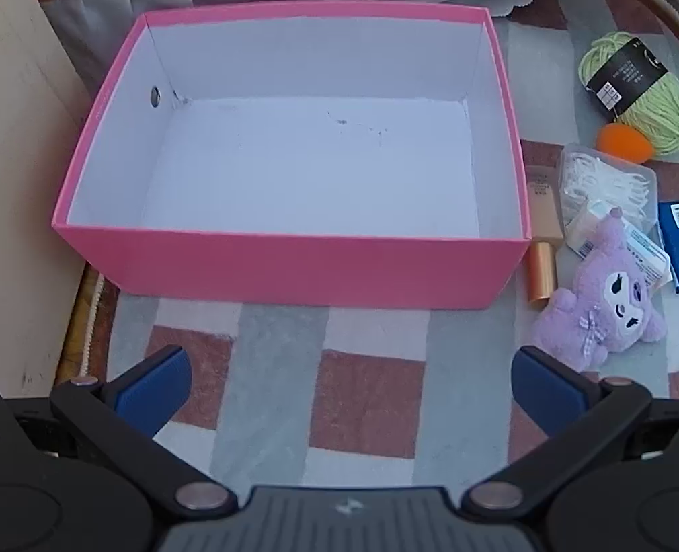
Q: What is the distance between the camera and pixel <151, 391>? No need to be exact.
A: About 11 centimeters.
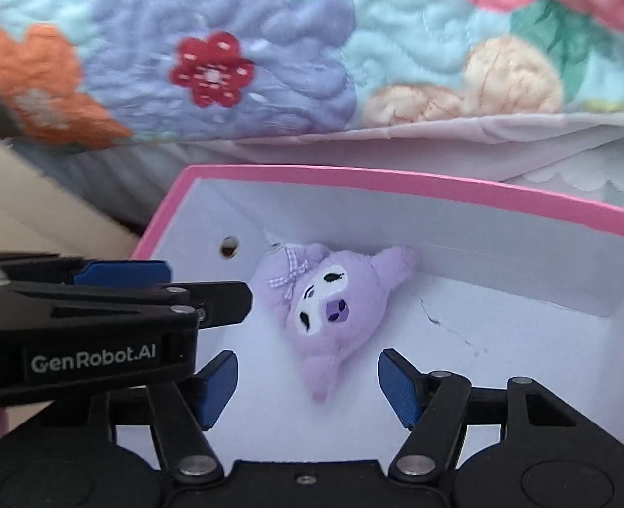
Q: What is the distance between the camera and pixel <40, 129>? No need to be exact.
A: About 24 centimeters.
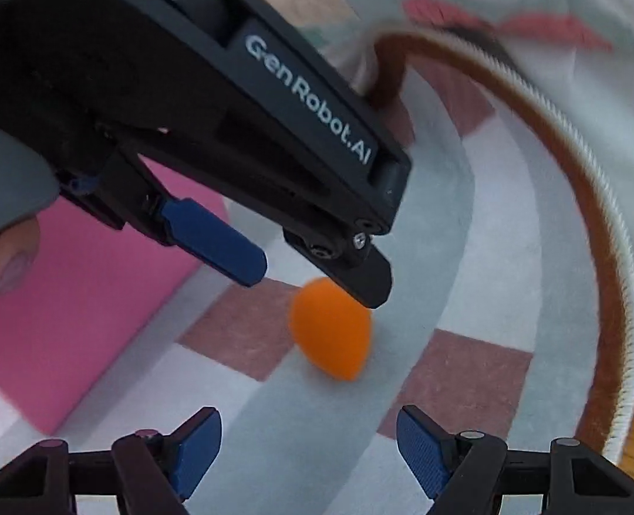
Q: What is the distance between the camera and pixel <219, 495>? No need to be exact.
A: About 16 centimeters.
